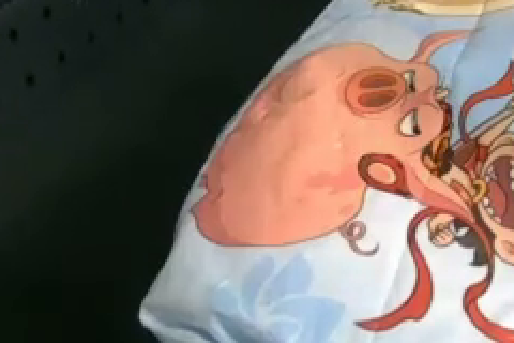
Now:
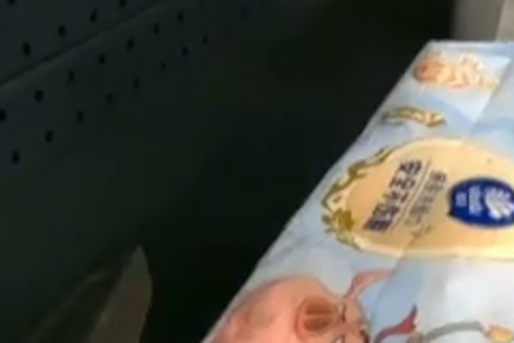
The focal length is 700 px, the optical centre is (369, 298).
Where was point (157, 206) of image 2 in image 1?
[149, 147]
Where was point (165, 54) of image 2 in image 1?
out of view
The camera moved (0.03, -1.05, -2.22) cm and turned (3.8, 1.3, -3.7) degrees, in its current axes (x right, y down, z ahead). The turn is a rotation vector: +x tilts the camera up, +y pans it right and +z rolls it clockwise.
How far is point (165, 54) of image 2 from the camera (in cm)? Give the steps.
Match in image 1: out of view, so can't triangulate
Estimated depth: about 43.0 cm
